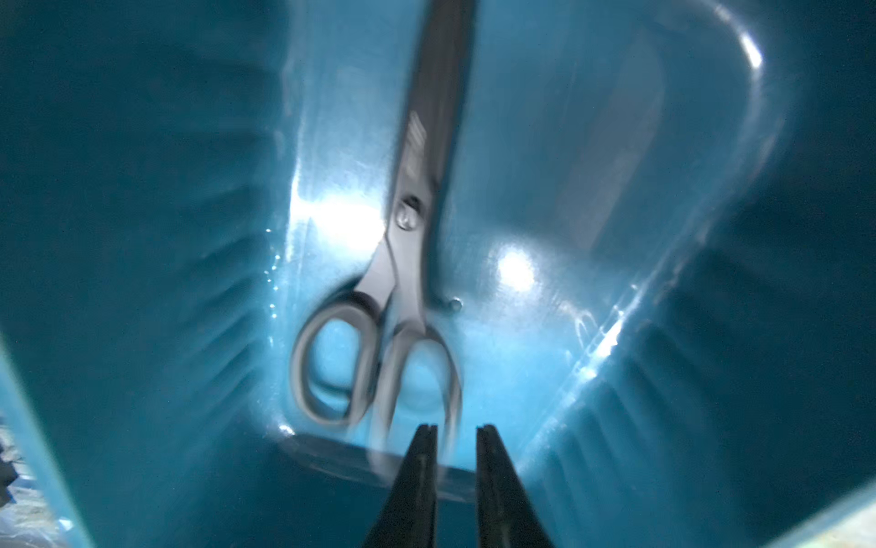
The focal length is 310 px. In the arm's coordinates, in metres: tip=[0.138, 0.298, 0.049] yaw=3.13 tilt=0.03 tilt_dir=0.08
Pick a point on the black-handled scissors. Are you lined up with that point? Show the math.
Black-handled scissors: pixel (397, 269)
Spot straight below the gripper: (446, 353)
Gap right in the image ≈ -0.018 m
Gap up in the image ≈ 0.039 m
Image right, in the arm's axes = (cos(yaw), sin(yaw)) = (cos(3.13), sin(3.13)) = (-1.000, 0.012)
Image up, in the arm's axes = (-sin(yaw), cos(yaw)) = (-0.012, -1.000)
Move = gap right · image right + gap up · image up = -0.018 · (-1.000, 0.012) + 0.039 · (-0.012, -1.000) = (0.018, -0.039) m
New position = tip + move = (0.138, 0.298) + (0.018, -0.039) = (0.156, 0.259) m
Length of the move = √(0.018² + (-0.039)²) = 0.043 m
Lined up (within 0.02 m)? 0.043 ≥ 0.02, so no
